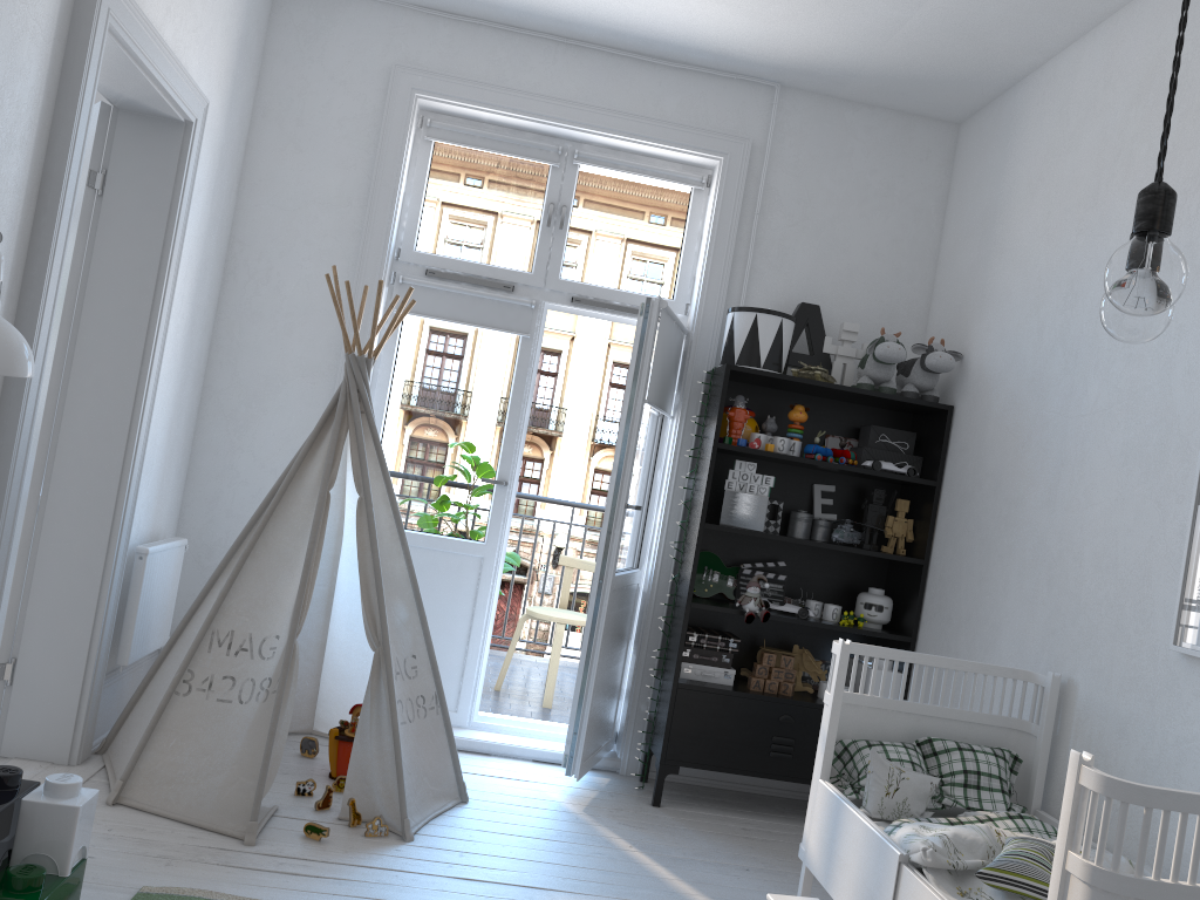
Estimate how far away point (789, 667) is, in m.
4.11
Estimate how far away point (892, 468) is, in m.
4.03
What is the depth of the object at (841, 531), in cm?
411.2
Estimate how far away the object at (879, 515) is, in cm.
417.9
